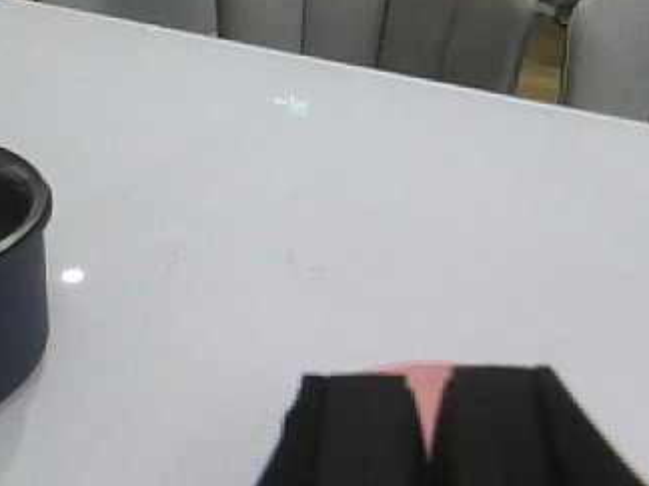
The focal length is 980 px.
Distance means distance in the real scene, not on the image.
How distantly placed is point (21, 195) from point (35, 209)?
20 millimetres

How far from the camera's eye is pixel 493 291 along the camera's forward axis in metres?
0.620

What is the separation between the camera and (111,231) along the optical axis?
663mm

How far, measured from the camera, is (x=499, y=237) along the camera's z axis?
2.239ft

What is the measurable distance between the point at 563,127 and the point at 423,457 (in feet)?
2.660

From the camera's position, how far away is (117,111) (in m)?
0.850

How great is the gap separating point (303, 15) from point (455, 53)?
0.817 feet

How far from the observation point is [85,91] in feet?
2.916

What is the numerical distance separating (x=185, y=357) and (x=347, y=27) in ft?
3.323

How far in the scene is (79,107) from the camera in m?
0.855

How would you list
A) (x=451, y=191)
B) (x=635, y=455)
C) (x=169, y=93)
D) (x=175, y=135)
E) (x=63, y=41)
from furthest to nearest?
(x=63, y=41)
(x=169, y=93)
(x=175, y=135)
(x=451, y=191)
(x=635, y=455)

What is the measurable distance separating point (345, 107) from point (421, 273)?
0.296 m

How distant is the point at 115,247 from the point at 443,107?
0.377m

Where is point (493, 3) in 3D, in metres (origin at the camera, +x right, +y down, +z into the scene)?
(0.229, -0.326, 1.308)

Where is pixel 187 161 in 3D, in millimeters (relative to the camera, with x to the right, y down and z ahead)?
(-106, -64, 771)

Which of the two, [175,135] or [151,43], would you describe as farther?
[151,43]

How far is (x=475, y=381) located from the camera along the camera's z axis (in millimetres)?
112

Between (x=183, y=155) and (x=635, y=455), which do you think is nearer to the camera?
(x=635, y=455)

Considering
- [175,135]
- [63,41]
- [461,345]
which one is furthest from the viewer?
[63,41]

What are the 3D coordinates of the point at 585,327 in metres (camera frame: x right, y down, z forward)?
(0.157, 0.051, 0.588)

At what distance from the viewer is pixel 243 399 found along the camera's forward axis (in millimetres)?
515

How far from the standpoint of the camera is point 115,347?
548 mm

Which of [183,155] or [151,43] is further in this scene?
[151,43]
